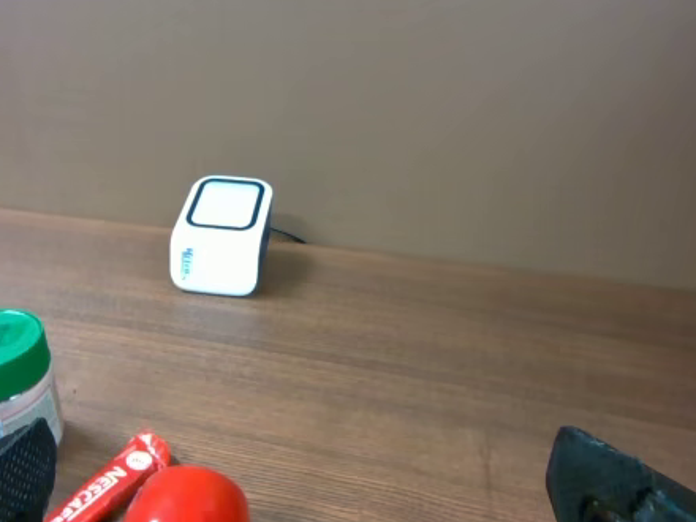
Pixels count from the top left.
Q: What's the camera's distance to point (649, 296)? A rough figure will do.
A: Looks like 0.60 metres.
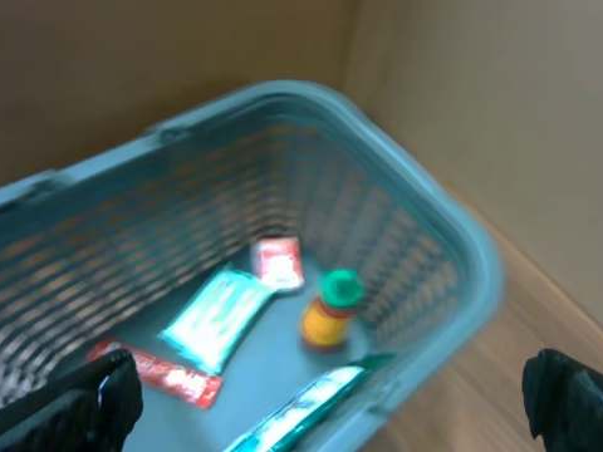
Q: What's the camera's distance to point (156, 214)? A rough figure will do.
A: Looks like 0.42 metres.
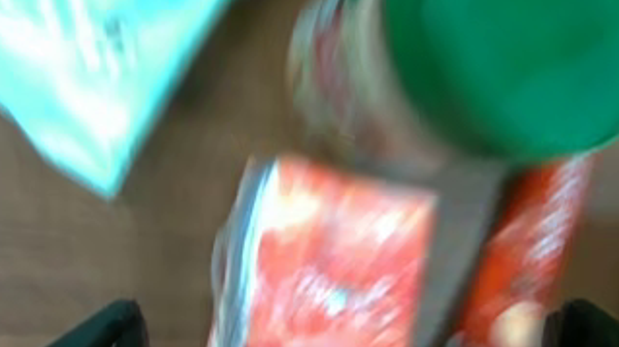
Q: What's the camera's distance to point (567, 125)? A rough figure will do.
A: Looks like 0.14 metres.
